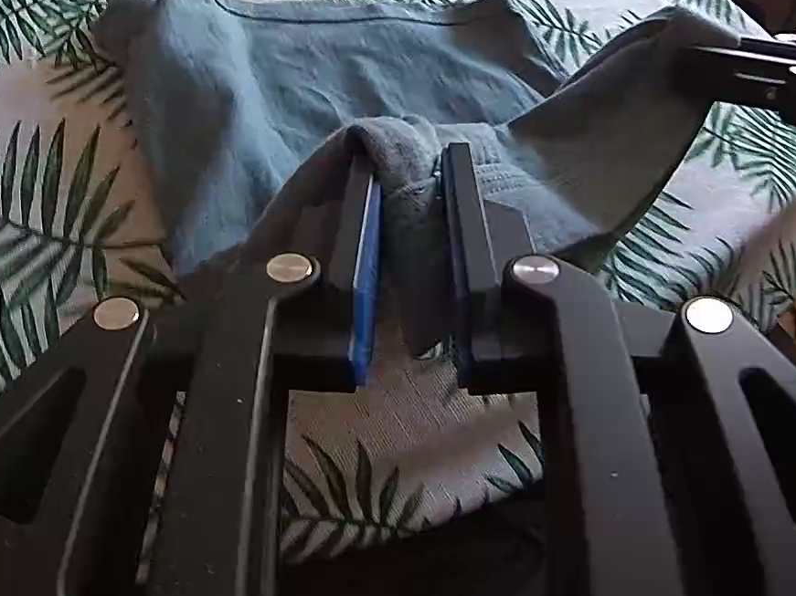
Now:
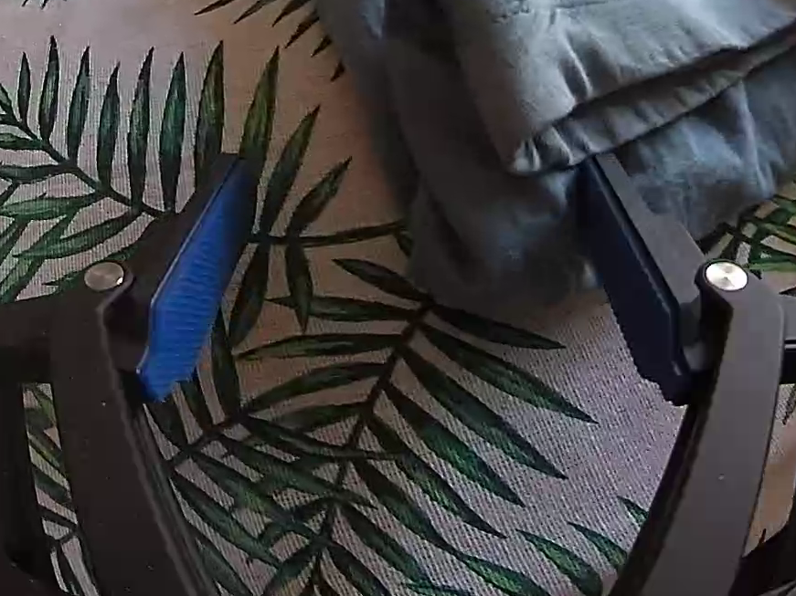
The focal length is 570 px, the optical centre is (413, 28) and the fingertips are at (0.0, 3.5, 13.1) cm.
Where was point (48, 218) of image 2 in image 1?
out of view
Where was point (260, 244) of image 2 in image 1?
[77, 247]
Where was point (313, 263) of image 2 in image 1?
[108, 260]
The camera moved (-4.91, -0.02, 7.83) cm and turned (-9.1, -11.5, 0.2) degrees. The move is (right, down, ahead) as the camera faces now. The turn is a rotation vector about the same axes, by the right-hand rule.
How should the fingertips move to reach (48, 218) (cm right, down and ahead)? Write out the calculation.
In image 1: out of view, so can't triangulate
Depth by eye ≈ 12.2 cm
Right of the camera ≈ -9.7 cm
Down from the camera ≈ 5.0 cm
Offset = (right, down, depth) − fingertips = (-9.7, 5.0, 12.2) − (0.0, 3.5, 13.1) = (-9.7, 1.5, -0.9) cm
Is that point where the fingertips would close? no
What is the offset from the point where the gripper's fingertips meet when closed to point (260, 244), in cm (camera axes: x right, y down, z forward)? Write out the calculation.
In image 1: (77, 247)
Lens distortion: too large to triangulate
Depth by eye ≈ 12.6 cm
Right of the camera ≈ -3.7 cm
Down from the camera ≈ 5.2 cm
Offset = (right, down, depth) − fingertips = (-3.7, 5.2, 12.6) − (0.0, 3.5, 13.1) = (-3.7, 1.7, -0.5) cm
Is that point where the fingertips would close? maybe
